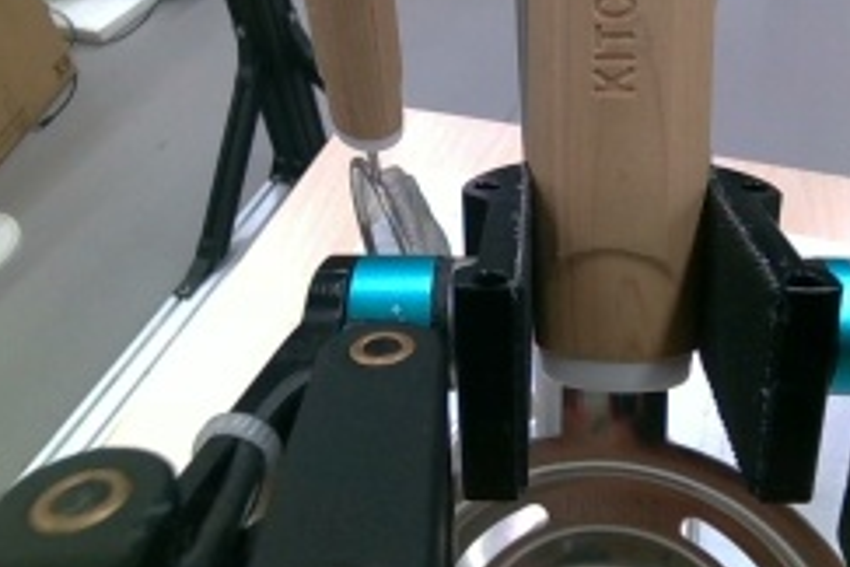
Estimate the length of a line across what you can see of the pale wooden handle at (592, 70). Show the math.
Actual span ≈ 2.2 cm
Opposite edges: (526, 70), (708, 70)
Span in pixels = 708 − 526 = 182 px
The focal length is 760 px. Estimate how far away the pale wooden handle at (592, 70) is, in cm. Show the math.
Depth = focal length × actual span ÷ span in pixels = 760 × 2.2 ÷ 182 = 9.2 cm
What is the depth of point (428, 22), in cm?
189.3
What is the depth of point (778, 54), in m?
1.768
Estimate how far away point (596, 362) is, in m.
0.096
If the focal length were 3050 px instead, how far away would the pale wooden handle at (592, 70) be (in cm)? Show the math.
Depth = focal length × actual span ÷ span in pixels = 3050 × 2.2 ÷ 182 = 36.9 cm
